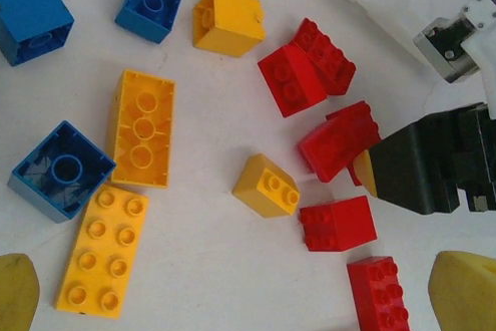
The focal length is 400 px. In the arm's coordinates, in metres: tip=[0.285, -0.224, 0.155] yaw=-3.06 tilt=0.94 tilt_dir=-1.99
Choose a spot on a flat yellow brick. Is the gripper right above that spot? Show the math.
Flat yellow brick: pixel (100, 254)
Where the gripper would land: (93, 271)
Offset right in the image ≈ 0.003 m
Offset up in the image ≈ 0.008 m
Image right, in the arm's axes = (cos(yaw), sin(yaw)) = (cos(-3.06), sin(-3.06)) = (-0.997, -0.082)
Image up, in the arm's axes = (-sin(yaw), cos(yaw)) = (0.082, -0.997)
Move = offset right × image right + offset up × image up = 0.003 × (-0.997, -0.082) + 0.008 × (0.082, -0.997) = (-0.002, -0.008) m
Target = tip + move = (0.285, -0.224) + (-0.002, -0.008) = (0.283, -0.232) m
Distance to move = √((-0.002)² + (-0.008)²) = 0.008 m
Lined up (within 0.02 m)? 0.008 < 0.02, so yes
